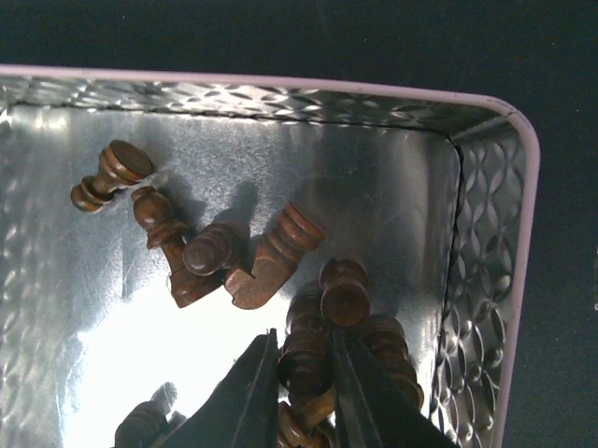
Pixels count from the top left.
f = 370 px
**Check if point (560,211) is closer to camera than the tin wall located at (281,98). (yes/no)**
No

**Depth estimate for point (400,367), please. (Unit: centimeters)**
Point (400,367) sits about 10.4 cm away.

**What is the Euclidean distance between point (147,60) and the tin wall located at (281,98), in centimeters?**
The distance is about 6.4 cm.

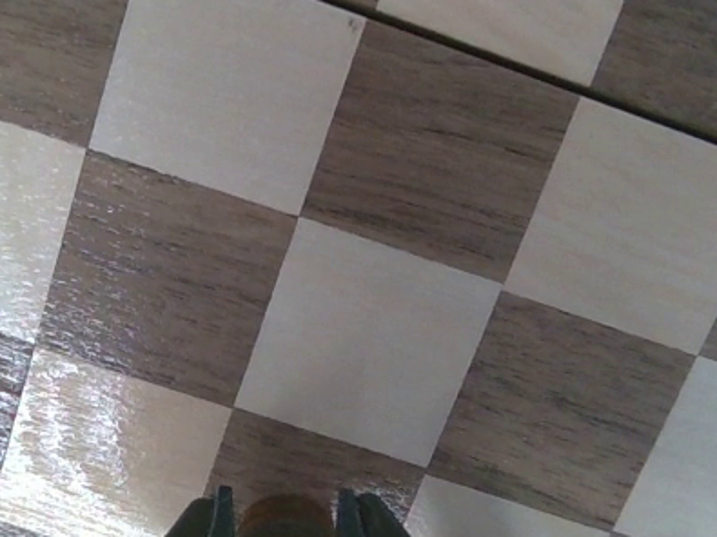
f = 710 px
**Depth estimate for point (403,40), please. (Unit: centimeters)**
Point (403,40) sits about 9.6 cm away.

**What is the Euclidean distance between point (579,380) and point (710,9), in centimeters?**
The distance is about 5.3 cm.

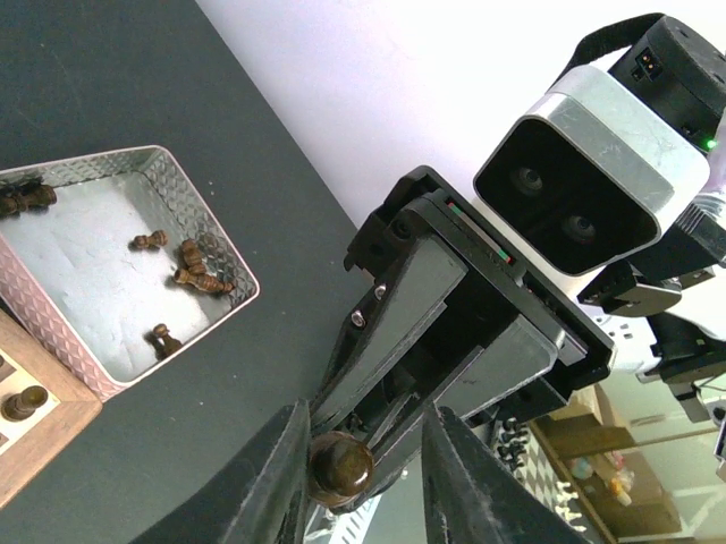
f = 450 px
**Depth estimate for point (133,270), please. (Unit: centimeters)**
Point (133,270) sits about 39.5 cm away.

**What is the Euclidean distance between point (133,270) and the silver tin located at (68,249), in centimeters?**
The distance is about 5.3 cm.

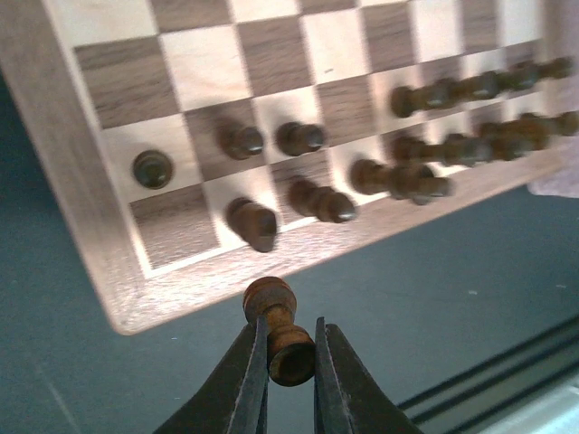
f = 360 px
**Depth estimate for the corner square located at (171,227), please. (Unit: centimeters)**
The corner square located at (171,227) sits about 15.0 cm away.

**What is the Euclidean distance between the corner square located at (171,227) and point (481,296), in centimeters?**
The distance is about 23.5 cm.

